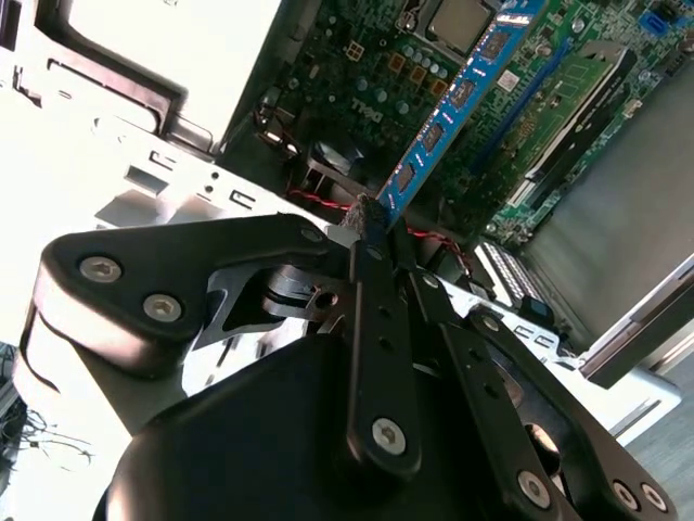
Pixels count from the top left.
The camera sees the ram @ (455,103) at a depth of 14.9 cm.
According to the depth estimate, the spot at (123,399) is 7.0 cm from the camera.
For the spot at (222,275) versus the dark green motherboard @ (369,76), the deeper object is the dark green motherboard @ (369,76).
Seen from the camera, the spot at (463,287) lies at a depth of 22.7 cm.
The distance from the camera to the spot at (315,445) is 6.7 cm.
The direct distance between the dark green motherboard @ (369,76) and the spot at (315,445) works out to 29.6 cm.
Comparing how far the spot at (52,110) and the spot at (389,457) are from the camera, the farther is the spot at (52,110).
